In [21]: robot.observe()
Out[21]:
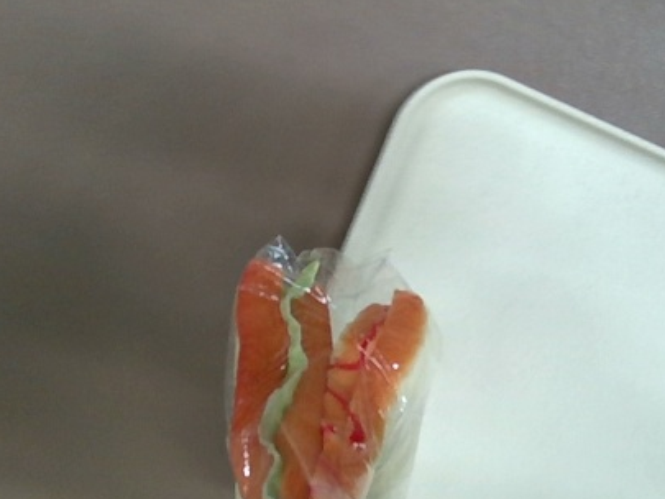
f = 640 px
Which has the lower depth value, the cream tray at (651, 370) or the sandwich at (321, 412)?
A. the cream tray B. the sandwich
B. the sandwich
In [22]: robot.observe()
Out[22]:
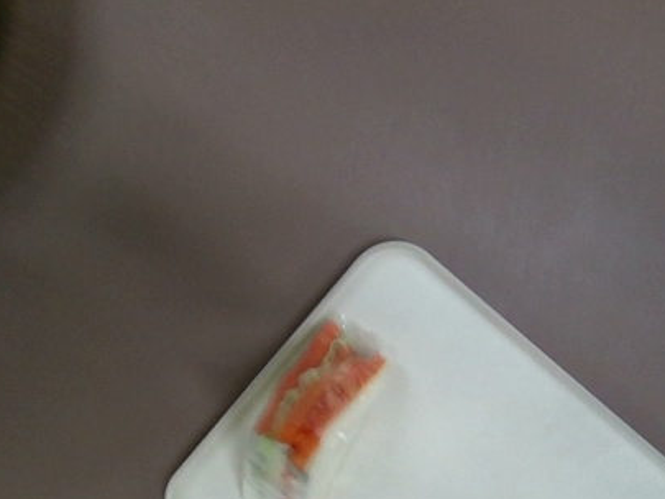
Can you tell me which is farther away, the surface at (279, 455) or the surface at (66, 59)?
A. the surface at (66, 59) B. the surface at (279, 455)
A. the surface at (66, 59)
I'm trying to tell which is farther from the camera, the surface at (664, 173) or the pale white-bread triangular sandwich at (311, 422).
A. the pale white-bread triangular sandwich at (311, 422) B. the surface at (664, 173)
B. the surface at (664, 173)
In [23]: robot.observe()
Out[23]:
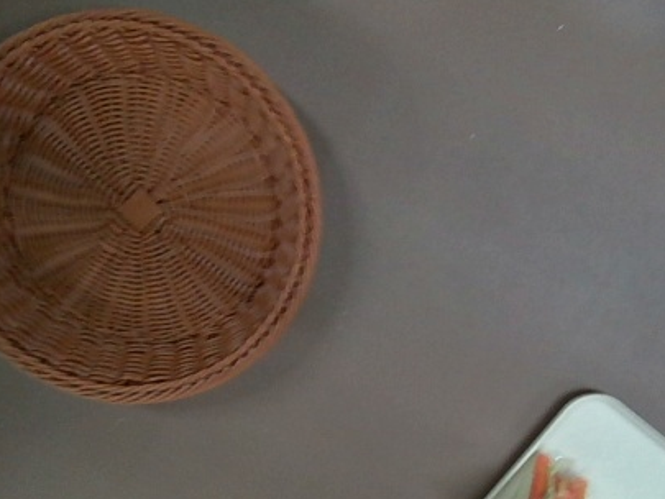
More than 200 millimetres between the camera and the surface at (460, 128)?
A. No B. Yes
B. Yes
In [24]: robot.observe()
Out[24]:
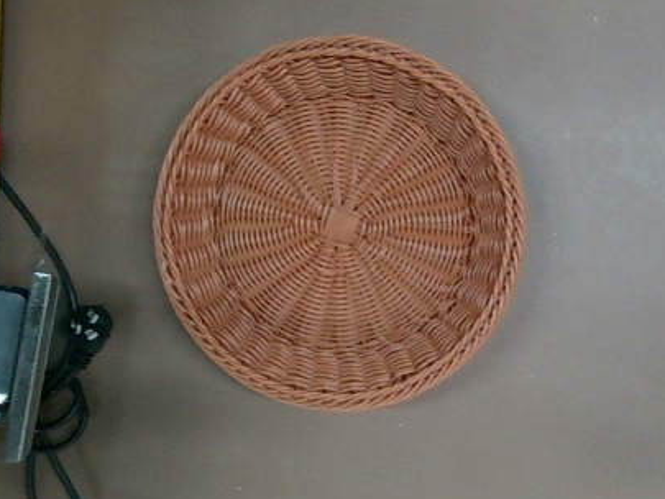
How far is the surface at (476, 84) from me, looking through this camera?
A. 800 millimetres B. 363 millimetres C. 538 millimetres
C. 538 millimetres
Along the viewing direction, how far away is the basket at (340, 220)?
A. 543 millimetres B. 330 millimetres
A. 543 millimetres
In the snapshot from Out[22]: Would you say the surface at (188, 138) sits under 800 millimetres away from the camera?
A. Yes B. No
A. Yes
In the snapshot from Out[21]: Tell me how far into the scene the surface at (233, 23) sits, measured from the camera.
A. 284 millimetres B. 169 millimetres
A. 284 millimetres
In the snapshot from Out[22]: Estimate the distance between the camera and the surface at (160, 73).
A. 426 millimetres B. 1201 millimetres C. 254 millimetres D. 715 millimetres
A. 426 millimetres
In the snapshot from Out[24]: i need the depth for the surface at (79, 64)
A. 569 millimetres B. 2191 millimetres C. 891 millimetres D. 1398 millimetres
A. 569 millimetres
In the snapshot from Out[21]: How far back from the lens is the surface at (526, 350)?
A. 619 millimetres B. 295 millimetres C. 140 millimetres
B. 295 millimetres
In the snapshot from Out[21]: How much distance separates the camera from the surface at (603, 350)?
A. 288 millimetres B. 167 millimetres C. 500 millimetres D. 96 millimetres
A. 288 millimetres
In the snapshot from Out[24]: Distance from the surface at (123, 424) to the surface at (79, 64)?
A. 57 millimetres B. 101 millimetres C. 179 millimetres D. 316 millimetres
D. 316 millimetres
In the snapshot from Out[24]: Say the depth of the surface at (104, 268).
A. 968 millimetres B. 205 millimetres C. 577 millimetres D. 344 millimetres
C. 577 millimetres
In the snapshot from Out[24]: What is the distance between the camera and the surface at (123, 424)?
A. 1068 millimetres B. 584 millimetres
B. 584 millimetres
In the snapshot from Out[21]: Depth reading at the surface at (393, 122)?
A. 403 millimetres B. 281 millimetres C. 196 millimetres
B. 281 millimetres
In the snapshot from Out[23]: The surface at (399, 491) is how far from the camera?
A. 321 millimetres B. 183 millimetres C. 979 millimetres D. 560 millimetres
D. 560 millimetres
